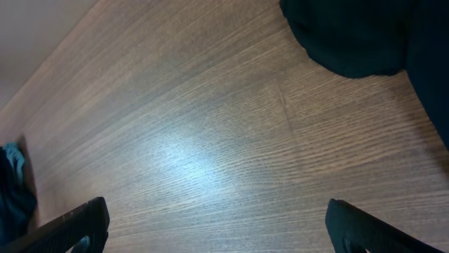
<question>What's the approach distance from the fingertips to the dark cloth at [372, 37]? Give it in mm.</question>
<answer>108 millimeters</answer>
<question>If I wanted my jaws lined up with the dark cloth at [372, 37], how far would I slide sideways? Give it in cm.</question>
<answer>right by 11.1 centimeters</answer>
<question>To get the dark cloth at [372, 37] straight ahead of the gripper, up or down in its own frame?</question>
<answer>up</answer>
